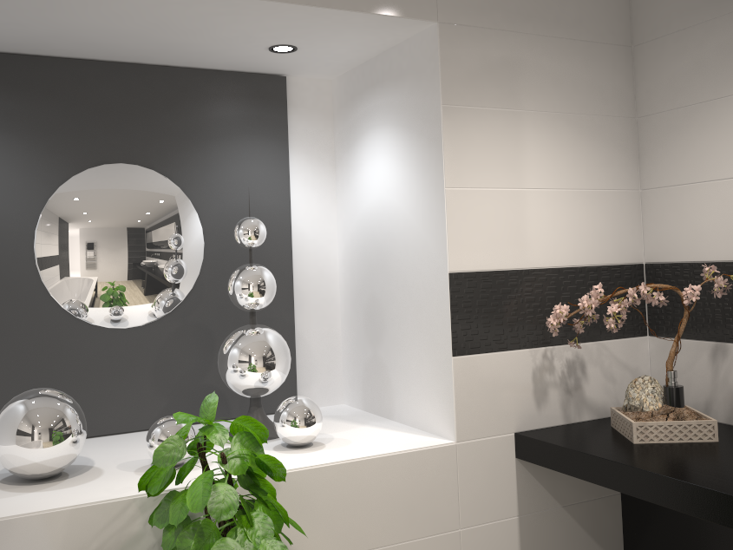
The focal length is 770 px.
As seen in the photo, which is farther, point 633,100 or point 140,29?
point 633,100

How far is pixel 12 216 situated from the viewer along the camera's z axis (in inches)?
106

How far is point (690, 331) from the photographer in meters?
2.81

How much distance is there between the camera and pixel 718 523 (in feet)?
6.46

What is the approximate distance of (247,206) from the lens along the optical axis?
10.1 ft

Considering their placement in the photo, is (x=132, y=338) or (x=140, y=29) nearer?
(x=140, y=29)

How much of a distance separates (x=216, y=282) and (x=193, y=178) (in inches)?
16.5

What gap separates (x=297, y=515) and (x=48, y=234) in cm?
133

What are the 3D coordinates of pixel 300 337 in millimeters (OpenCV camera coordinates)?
(-275, 261, 3226)

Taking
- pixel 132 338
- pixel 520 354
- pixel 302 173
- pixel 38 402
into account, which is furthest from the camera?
pixel 302 173

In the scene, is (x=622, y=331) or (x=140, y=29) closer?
(x=140, y=29)

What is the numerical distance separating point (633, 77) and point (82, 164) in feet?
6.95

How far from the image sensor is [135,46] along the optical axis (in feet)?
8.77

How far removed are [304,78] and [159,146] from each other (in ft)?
2.32

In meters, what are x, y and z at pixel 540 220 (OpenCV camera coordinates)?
(0.62, -0.19, 2.74)

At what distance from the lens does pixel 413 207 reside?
2738 mm

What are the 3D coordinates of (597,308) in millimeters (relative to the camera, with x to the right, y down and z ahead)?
(849, 121, 2856)

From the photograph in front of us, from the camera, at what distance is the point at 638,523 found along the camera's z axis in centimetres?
283

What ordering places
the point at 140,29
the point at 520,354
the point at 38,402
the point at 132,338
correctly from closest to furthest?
the point at 38,402, the point at 140,29, the point at 520,354, the point at 132,338

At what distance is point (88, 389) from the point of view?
2.81m

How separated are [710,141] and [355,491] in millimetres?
1695

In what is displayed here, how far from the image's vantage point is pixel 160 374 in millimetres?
2934

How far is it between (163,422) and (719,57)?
2.20m
